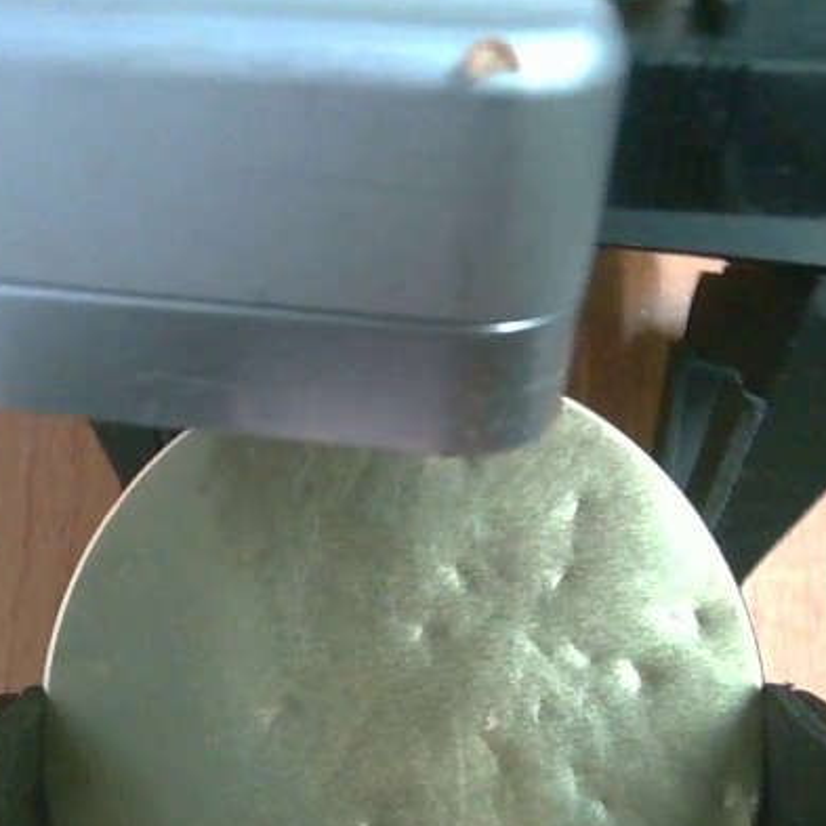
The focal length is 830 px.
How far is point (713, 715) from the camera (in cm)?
8.8
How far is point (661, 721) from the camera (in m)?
0.088
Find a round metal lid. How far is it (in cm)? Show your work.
Pixel: (385, 700)
Opposite edges: (47, 677), (759, 677)
Size in pixels = 759 - 47 = 712 px
Physical size ≈ 7.9 cm
Distance from the camera = focal length * physical size / size in pixels = 830 * 7.9 / 712 = 9.2 cm
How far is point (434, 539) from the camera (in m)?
0.093
